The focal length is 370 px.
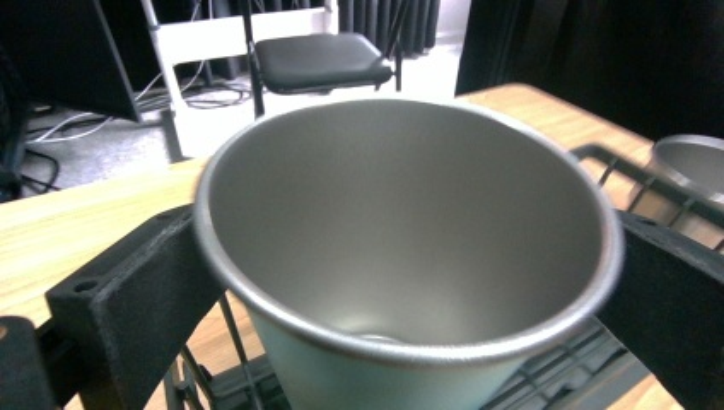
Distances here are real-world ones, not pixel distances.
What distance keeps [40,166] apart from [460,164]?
69.74 inches

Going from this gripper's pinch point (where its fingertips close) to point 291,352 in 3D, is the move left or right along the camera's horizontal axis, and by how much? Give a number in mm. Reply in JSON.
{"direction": "left", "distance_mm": 21}

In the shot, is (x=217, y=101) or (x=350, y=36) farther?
(x=217, y=101)

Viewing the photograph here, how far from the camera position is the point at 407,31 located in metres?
2.154

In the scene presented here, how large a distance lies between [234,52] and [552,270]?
1.774 metres

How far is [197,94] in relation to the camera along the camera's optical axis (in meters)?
1.836

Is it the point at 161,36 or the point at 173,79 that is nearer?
the point at 161,36

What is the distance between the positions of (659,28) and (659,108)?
0.727 feet

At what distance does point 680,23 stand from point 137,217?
4.410ft

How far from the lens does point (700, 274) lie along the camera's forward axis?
0.059m

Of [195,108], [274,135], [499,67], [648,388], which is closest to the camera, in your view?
[274,135]

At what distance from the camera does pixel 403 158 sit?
0.391 feet

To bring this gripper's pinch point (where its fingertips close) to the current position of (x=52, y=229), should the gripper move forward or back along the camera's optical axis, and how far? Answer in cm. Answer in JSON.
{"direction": "forward", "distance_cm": 17.3}

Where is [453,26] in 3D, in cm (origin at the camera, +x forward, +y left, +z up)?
(242.2, -59.8, 117.4)

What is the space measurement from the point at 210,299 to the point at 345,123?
0.061 meters

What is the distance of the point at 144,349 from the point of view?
0.063 meters

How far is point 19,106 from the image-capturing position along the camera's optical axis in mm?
1484

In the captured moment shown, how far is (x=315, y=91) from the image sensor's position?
1.005m

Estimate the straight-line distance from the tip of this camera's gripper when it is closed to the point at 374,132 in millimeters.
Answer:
31

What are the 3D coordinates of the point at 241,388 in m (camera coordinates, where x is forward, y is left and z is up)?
(0.181, 0.059, -0.090)

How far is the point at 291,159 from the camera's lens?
0.105 meters

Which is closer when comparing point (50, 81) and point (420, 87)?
point (50, 81)

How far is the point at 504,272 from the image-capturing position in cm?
9.7

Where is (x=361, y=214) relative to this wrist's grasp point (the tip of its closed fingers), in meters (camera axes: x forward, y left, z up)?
(0.012, 0.010, 0.004)

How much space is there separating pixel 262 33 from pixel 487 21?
916mm

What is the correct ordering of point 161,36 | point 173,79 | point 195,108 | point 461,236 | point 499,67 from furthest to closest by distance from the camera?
point 195,108
point 173,79
point 161,36
point 499,67
point 461,236

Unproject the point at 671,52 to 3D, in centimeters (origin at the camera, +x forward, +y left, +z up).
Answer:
(102.2, -86.0, 42.6)
